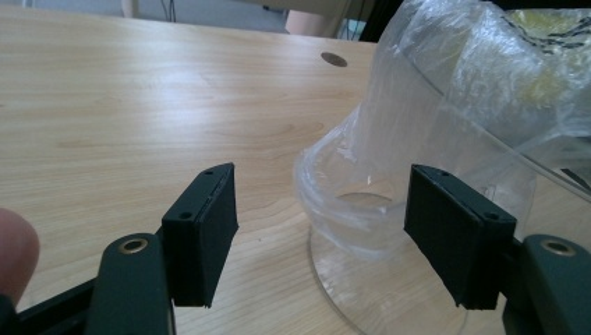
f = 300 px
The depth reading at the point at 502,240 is 7 centimeters.
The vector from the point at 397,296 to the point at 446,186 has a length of 17 centimeters.
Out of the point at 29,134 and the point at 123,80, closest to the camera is the point at 29,134.
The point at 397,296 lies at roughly 23 centimeters from the camera.
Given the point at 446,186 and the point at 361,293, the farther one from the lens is the point at 361,293.
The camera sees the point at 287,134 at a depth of 33 centimeters.
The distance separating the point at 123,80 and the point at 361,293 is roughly 30 centimeters.
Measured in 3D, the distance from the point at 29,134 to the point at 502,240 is 30 centimeters.
